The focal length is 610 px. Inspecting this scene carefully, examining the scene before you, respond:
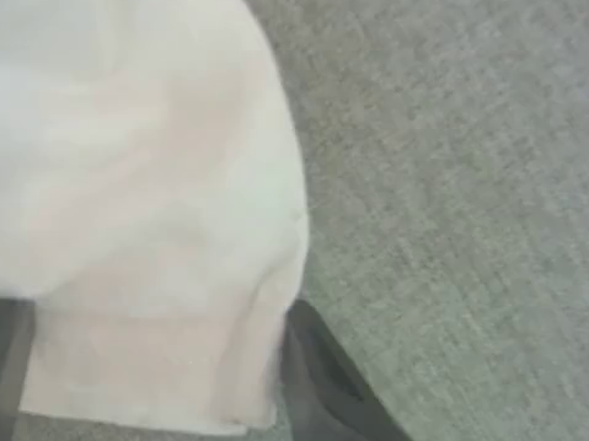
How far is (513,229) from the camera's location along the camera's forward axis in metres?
0.110

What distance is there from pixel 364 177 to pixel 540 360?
0.046 m

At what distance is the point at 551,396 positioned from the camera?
4.62 inches

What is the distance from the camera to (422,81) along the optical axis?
0.101 meters

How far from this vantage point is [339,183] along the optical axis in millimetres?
99

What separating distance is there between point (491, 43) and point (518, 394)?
0.058 metres

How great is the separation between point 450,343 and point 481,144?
0.106 ft

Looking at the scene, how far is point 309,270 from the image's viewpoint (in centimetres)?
9.9

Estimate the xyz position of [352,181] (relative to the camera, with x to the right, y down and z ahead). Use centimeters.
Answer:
(0.8, -0.6, 9.9)

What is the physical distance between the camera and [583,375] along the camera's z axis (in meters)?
0.119

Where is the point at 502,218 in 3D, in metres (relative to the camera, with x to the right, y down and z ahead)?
(0.032, 0.000, 0.109)

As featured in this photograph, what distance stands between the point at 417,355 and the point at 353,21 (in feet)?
0.177

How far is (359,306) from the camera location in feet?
0.337

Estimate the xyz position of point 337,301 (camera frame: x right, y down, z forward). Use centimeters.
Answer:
(0.7, 1.3, 10.1)

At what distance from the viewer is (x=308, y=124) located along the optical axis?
95 mm

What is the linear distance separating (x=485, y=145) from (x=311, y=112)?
0.029 m

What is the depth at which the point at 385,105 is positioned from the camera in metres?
0.100
